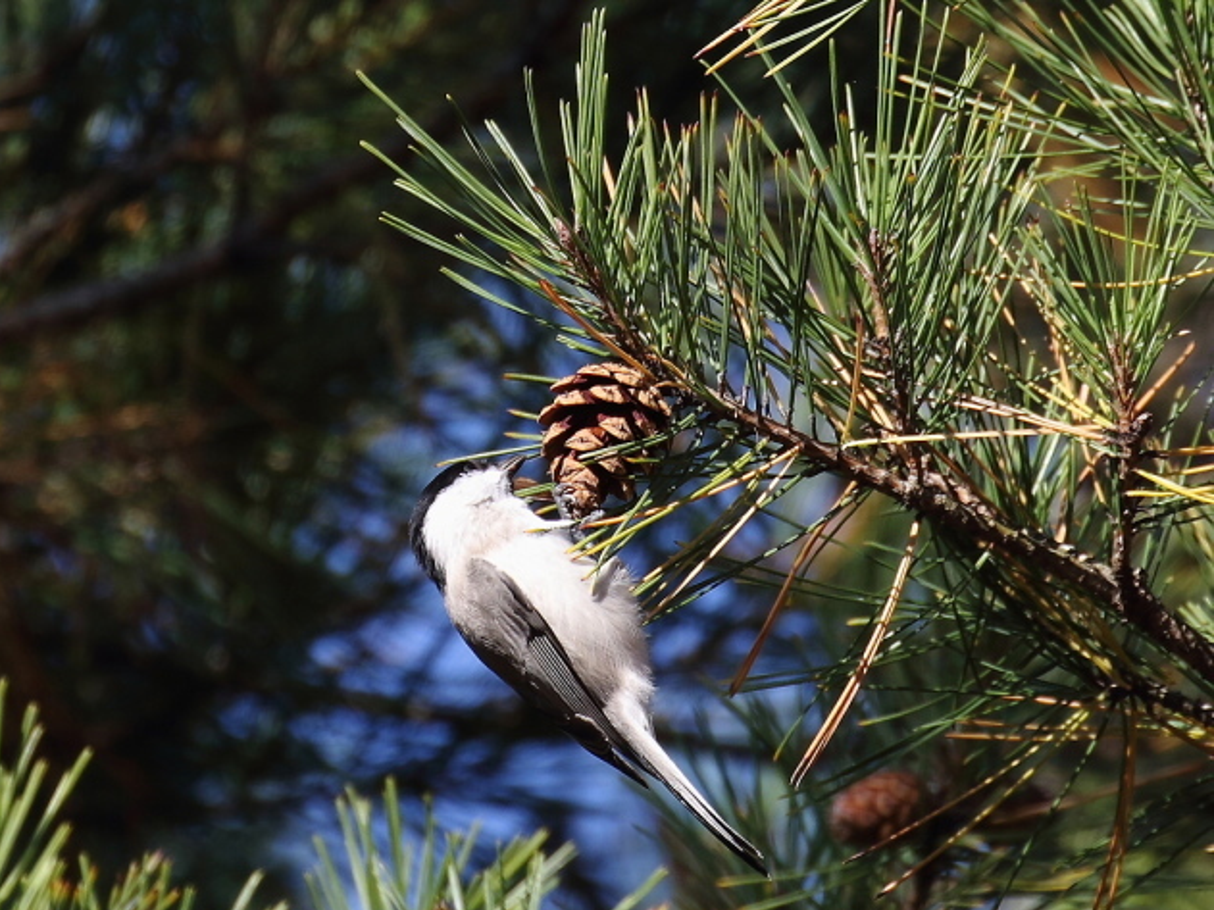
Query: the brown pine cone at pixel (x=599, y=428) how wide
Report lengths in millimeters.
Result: roughly 30 millimeters
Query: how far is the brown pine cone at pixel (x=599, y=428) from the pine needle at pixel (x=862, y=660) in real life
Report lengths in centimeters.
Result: Approximately 8.7 centimeters.
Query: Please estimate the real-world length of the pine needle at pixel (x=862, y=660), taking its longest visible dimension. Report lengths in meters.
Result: Probably 0.071 meters.
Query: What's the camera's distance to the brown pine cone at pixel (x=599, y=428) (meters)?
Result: Approximately 0.527 meters.
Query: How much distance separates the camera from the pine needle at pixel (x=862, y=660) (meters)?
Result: I'd say 0.505 meters.
